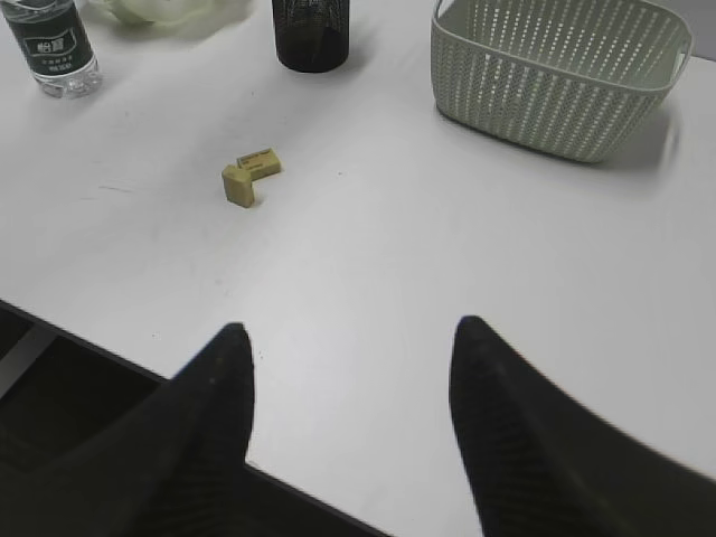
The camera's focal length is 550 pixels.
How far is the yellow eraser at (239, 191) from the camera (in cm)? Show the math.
Actual size ~ 3.3 cm
Edges: (234, 165), (242, 206)
Apparent size = sqrt((242 - 234)**2 + (206 - 165)**2) = 42 px
Depth = focal length * actual size / apparent size = 550 * 3.3 / 42 = 43.2 cm
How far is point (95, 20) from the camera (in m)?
0.610
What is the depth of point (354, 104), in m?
0.536
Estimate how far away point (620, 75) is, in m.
0.536
